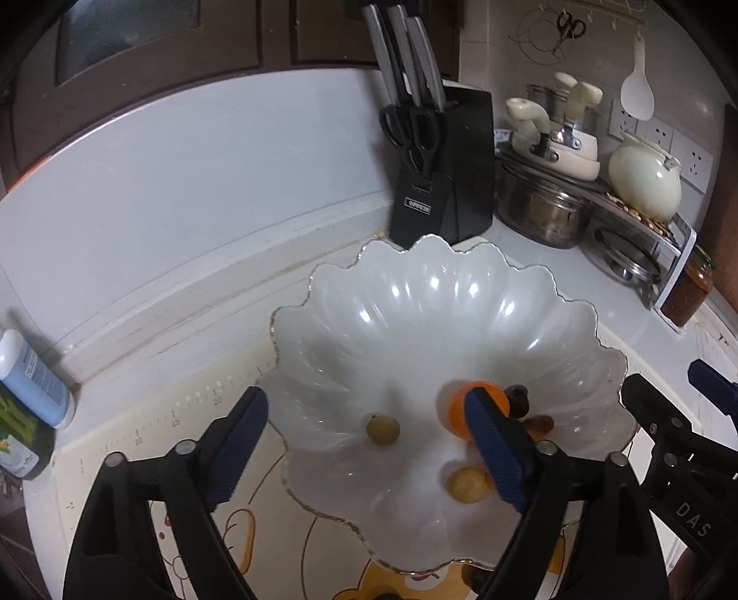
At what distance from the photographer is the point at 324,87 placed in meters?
0.248

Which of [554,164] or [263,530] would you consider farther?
[554,164]

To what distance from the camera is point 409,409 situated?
21.5 centimetres

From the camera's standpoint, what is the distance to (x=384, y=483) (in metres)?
0.168

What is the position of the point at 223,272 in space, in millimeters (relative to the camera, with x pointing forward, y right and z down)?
(300, -167, -48)

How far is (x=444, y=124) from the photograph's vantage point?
0.776ft

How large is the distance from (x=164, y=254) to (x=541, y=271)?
1.305 feet

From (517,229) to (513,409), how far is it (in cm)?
37.6

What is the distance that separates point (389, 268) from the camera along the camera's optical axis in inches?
10.61

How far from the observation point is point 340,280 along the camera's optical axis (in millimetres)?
250

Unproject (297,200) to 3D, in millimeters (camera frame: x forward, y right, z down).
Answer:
(325, -85, -141)

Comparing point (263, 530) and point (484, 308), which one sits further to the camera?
point (484, 308)

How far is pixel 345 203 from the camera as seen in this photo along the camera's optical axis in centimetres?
37.3

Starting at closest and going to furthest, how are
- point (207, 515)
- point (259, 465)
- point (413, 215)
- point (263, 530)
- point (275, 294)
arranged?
point (207, 515), point (263, 530), point (259, 465), point (275, 294), point (413, 215)

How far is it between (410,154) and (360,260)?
155 millimetres

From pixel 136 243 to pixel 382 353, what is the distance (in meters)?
0.281

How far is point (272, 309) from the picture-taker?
308 mm
